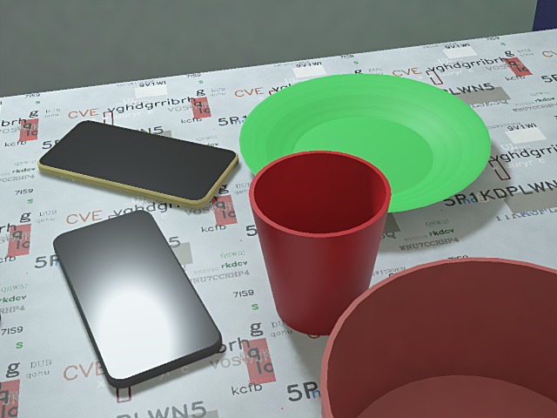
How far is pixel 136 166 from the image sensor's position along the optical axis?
0.661m

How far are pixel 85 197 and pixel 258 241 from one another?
0.151 metres

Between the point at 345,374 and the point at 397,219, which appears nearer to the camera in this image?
the point at 345,374

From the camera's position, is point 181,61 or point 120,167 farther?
point 181,61

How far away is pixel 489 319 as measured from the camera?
45.7 cm

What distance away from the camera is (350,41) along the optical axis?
105.5 cm

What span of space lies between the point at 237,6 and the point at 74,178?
0.421 meters

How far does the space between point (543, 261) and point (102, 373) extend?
0.311 meters

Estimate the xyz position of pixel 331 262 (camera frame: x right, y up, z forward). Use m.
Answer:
(0.031, -0.031, 0.468)

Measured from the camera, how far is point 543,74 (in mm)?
772

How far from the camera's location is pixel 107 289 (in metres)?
0.549

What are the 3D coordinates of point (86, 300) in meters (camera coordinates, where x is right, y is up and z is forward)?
(-0.129, -0.061, 0.542)

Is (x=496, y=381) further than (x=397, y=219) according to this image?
No

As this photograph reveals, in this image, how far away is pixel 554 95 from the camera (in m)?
0.742

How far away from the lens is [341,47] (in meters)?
1.058

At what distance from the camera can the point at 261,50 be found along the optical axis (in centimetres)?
103.9

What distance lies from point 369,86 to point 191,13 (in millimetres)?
345
